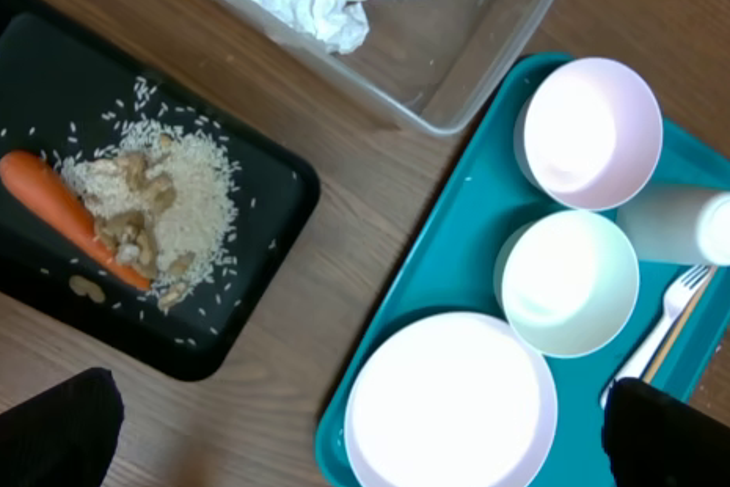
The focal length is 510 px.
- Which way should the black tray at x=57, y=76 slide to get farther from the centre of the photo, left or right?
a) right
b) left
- b
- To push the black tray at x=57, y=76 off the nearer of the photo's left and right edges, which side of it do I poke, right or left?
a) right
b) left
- a
